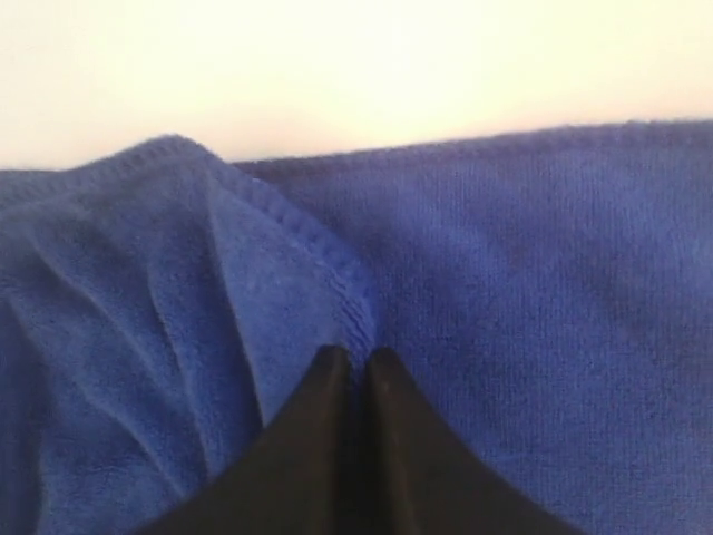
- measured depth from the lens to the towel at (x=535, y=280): 137 millimeters
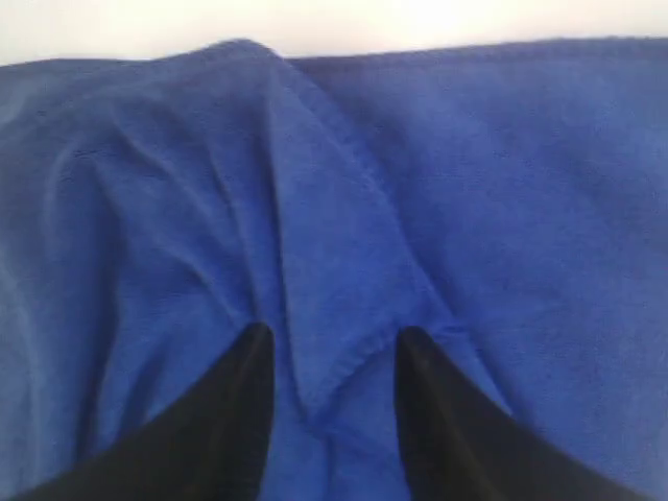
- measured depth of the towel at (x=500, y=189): 168 millimeters
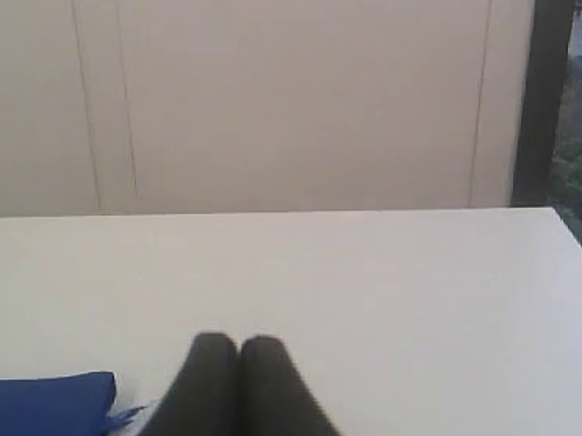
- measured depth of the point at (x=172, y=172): 1039 millimeters
